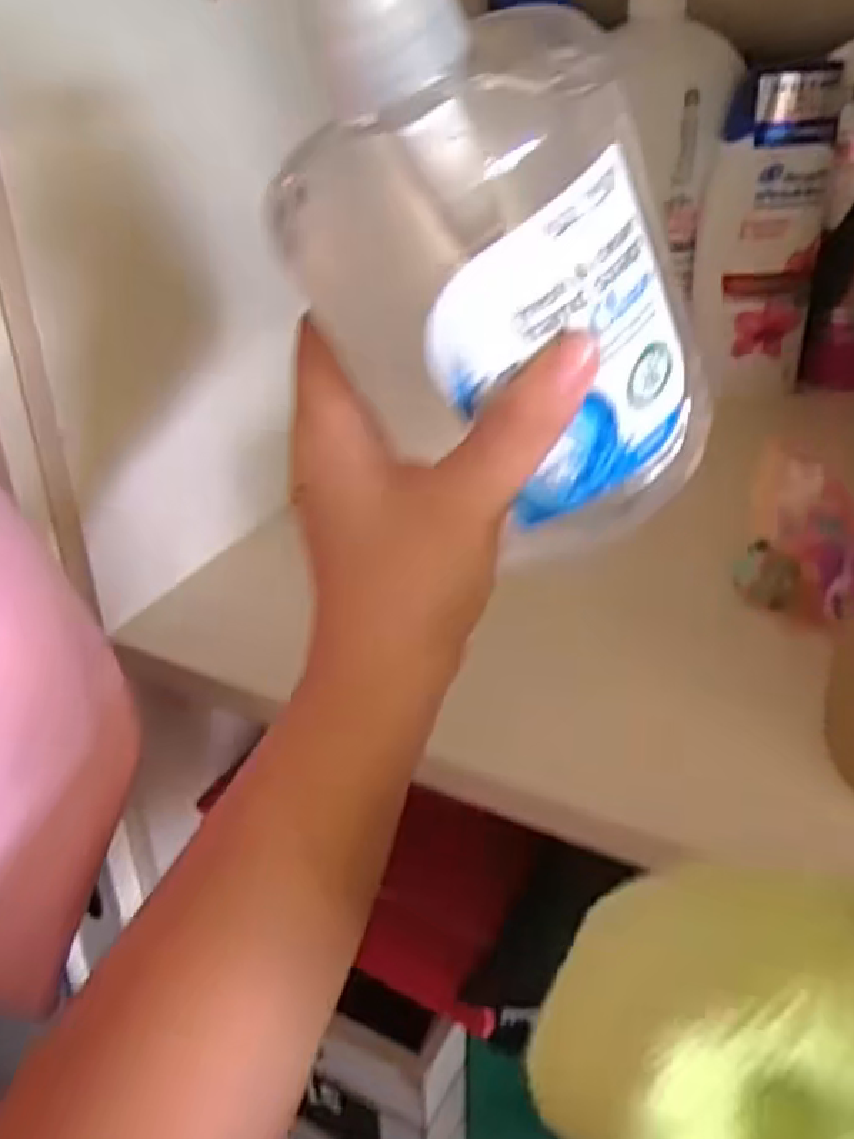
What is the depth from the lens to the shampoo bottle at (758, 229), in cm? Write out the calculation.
Edge pixels: (786, 67), (732, 397)
True size parallel to the image plane ≈ 22.0 cm
Size in the image = √((786 − 732)² + (397 − 67)²) = 334 px
Focal length ≈ 950 px
Depth = focal length × true size ÷ size in the image = 950 × 22.0 ÷ 334 = 62.6 cm
